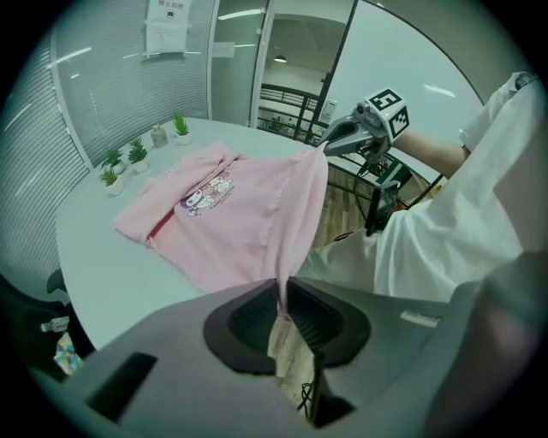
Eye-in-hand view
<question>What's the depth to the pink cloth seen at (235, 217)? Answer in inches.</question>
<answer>11.0 in</answer>
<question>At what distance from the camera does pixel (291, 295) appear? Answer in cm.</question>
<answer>9.9 cm</answer>
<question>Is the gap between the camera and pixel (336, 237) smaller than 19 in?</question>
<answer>Nope</answer>
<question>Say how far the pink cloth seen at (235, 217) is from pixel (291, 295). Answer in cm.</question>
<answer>21.7 cm</answer>
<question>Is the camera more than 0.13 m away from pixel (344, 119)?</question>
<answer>Yep</answer>
